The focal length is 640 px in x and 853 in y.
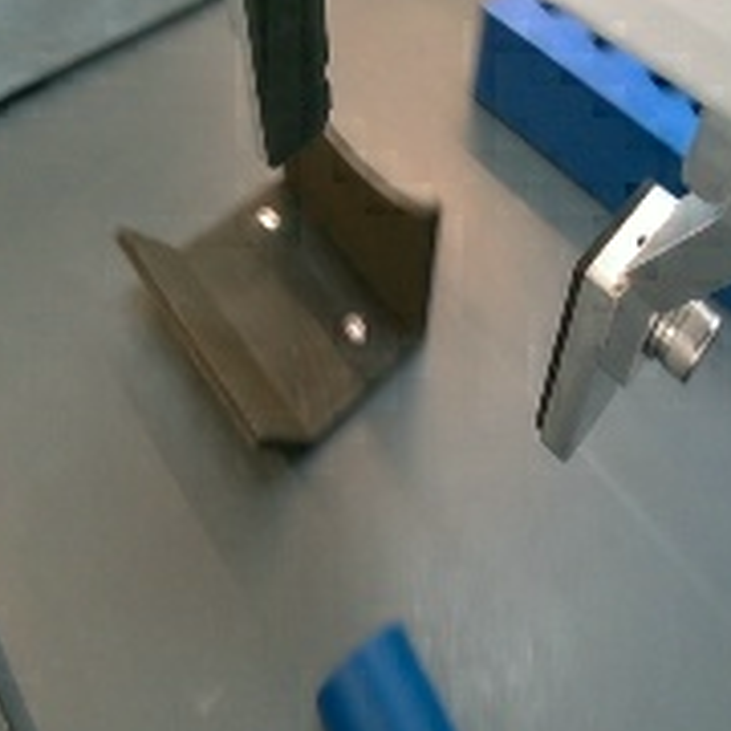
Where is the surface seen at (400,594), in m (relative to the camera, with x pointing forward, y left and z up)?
(0.276, -0.015, -0.076)

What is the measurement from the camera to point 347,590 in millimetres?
277

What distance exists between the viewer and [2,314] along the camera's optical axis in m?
0.34

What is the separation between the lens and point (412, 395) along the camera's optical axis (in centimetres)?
32.1

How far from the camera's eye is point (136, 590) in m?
0.28

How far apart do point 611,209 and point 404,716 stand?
0.27 meters

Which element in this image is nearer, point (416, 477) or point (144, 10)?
point (416, 477)

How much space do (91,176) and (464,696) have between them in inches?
12.09

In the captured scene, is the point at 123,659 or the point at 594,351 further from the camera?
the point at 123,659

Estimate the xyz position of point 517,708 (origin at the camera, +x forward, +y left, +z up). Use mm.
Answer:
(255, -63, -106)

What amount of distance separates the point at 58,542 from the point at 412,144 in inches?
10.35

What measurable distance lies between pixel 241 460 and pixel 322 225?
115mm

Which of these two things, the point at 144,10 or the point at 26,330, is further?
the point at 144,10

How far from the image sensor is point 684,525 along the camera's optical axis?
0.955 ft

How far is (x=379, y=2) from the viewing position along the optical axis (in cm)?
47.2

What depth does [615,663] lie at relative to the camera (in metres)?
0.26

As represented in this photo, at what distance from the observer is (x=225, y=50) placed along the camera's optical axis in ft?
1.45

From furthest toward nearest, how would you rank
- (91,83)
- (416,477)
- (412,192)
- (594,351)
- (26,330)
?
(91,83)
(412,192)
(26,330)
(416,477)
(594,351)

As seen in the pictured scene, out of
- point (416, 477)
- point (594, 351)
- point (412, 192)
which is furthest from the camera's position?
point (412, 192)

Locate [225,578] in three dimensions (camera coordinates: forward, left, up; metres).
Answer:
(0.279, 0.061, -0.070)

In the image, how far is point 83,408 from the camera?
12.44 inches

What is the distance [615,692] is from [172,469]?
21.0 centimetres

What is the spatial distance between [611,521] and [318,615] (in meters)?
0.14
